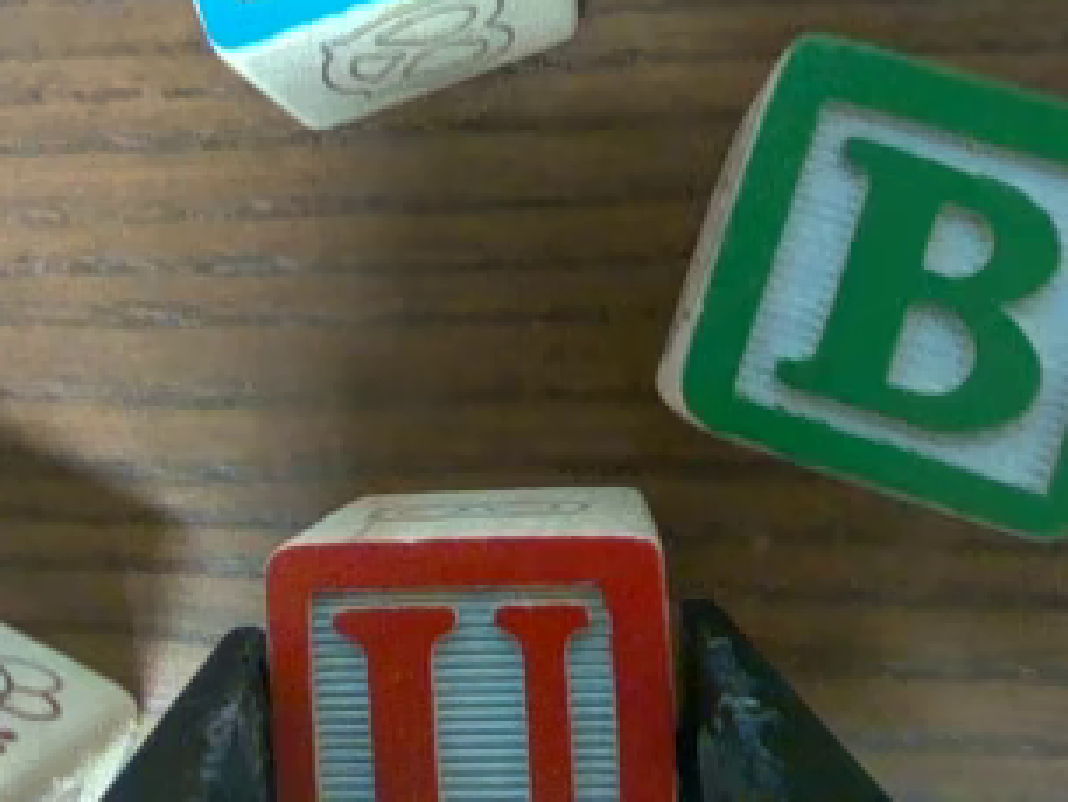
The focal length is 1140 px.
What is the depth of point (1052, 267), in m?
0.080
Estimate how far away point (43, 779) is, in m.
0.099
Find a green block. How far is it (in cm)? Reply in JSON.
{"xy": [943, 229], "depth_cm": 8.1}
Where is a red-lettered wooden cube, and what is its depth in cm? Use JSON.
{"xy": [470, 607], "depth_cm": 8.0}
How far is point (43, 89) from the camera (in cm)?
12.3
